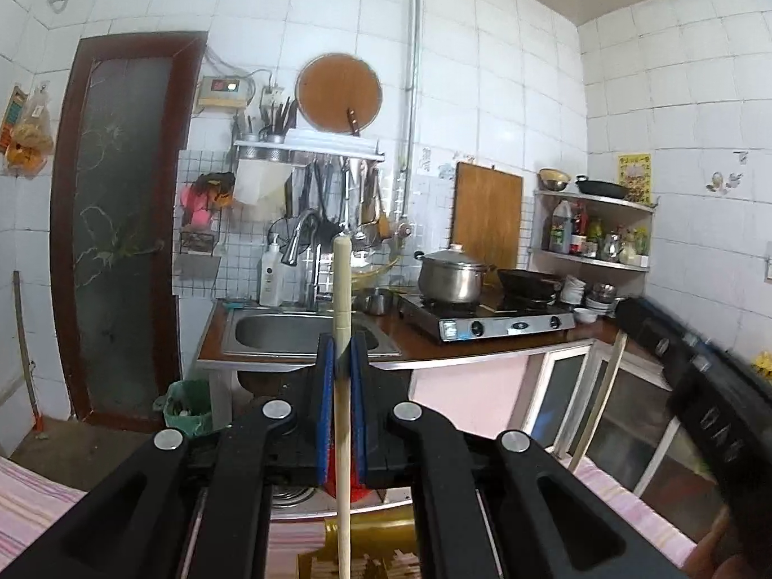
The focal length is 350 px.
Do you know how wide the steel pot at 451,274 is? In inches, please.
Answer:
~9.0 in.
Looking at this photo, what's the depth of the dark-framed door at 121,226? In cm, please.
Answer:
~125.7 cm.
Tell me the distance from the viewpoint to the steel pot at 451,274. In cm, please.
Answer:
~116.3 cm.
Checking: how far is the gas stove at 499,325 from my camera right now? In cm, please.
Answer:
~111.9 cm.
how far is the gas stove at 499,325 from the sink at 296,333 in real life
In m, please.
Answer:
~0.701 m.
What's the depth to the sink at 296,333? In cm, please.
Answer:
~111.4 cm.
